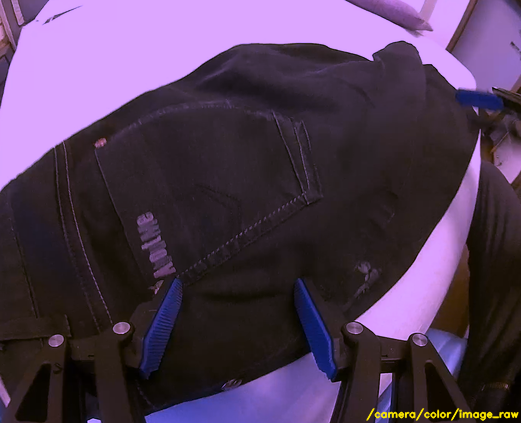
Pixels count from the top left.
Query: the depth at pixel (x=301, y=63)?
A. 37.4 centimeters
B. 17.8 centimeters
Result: B.
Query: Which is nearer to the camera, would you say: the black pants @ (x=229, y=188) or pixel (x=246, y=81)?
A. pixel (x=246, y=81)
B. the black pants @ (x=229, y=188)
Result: B.
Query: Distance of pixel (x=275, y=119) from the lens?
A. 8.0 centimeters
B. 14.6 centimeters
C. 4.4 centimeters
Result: B.
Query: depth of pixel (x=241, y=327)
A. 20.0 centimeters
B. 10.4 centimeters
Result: B.
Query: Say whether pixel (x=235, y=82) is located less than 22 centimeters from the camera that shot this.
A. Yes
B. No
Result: A.
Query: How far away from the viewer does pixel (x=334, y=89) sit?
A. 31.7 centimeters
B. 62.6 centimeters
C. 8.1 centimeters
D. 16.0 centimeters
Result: D.
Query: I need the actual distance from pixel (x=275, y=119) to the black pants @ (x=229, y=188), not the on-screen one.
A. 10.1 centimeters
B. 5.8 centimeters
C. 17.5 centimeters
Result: B.
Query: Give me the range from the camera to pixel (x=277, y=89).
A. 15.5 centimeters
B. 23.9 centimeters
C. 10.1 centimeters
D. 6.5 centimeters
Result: A.
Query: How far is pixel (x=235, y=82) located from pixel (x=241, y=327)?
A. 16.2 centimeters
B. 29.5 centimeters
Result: A.
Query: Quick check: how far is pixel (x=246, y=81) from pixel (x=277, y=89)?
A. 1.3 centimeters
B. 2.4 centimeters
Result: B.
